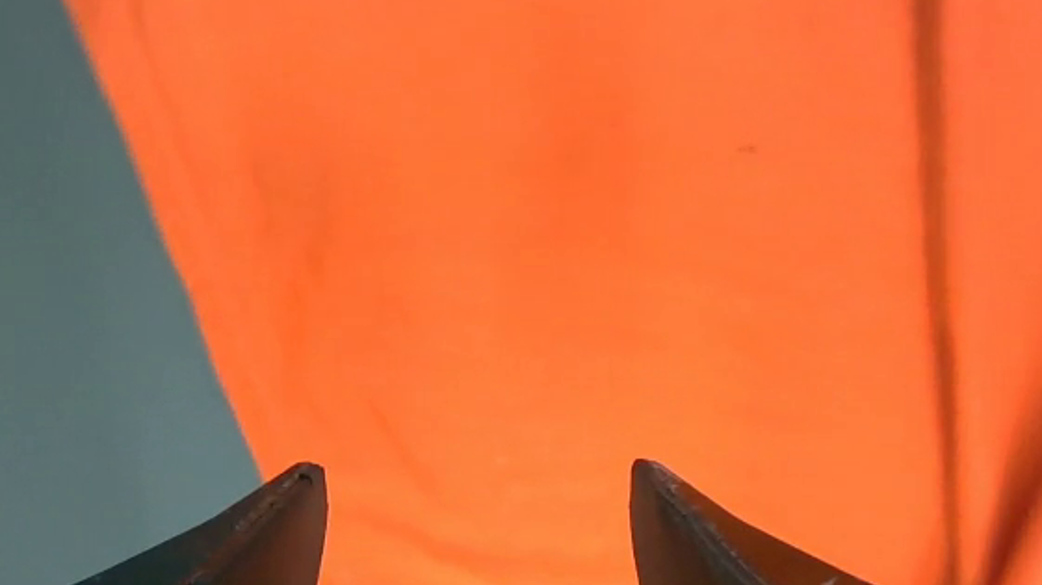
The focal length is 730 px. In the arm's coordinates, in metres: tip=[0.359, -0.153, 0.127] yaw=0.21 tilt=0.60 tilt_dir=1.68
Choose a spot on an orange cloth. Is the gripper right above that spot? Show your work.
Orange cloth: pixel (528, 216)
Spot straight below the gripper: (457, 357)
Error right in the image: about 0.024 m
Error up in the image: about 0.048 m
Image right, in the arm's axes = (cos(yaw), sin(yaw)) = (cos(0.21), sin(0.21)) = (0.978, 0.208)
Image up, in the arm's axes = (-sin(yaw), cos(yaw)) = (-0.208, 0.978)
Move = error right * image right + error up * image up = 0.024 * (0.978, 0.208) + 0.048 * (-0.208, 0.978) = (0.013, 0.052) m
Goal = tip + move = (0.359, -0.153) + (0.013, 0.052) = (0.372, -0.101) m
Length of the move = sqrt(0.013^2 + 0.052^2) = 0.054 m
Lined up (within 0.02 m)? 0.054 >= 0.02, so no
